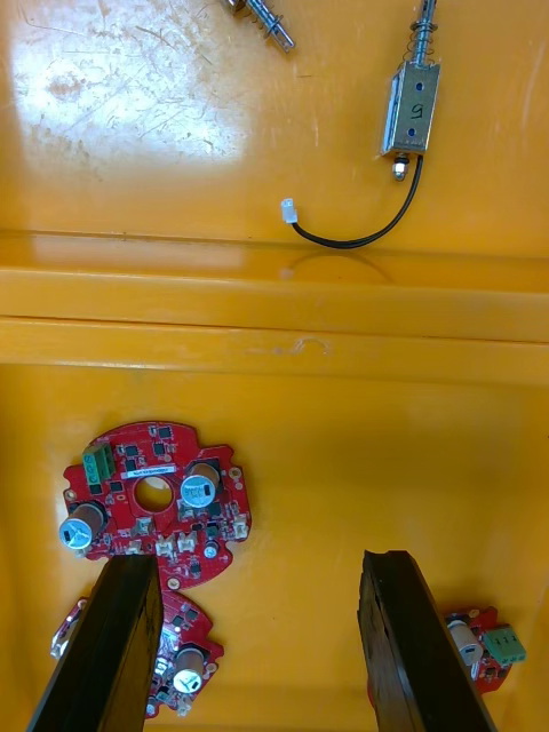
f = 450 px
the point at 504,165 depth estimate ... 0.180m
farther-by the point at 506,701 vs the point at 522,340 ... 0.141m
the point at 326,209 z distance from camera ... 0.186m
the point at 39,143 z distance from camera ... 0.180m
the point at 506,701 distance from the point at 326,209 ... 0.316m
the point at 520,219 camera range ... 0.186m
